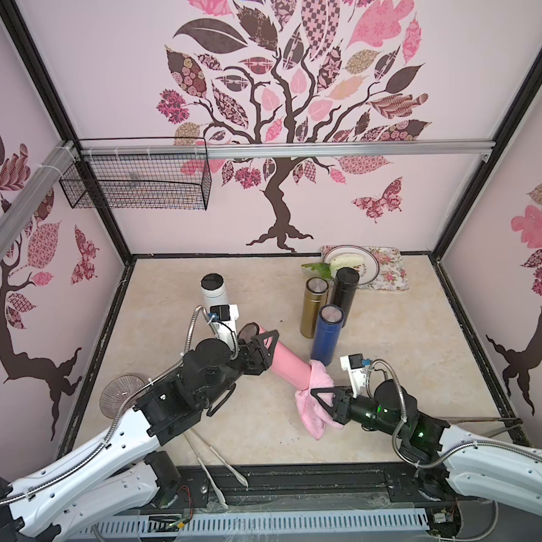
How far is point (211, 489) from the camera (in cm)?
73.7
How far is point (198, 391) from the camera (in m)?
0.524
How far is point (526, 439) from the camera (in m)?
0.869
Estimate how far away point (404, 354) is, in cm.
97.5
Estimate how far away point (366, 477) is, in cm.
77.7
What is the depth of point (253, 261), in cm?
122.6
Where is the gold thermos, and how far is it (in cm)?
(317, 290), 85.9 cm
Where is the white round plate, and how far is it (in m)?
(355, 257), 1.168 m
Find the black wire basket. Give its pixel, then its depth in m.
(88, 181), 0.980 m
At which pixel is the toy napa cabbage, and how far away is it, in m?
(338, 261), 1.155 m
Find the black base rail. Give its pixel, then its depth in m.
(257, 488), 0.763 m
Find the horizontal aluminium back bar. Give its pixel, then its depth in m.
(85, 147), 0.931 m
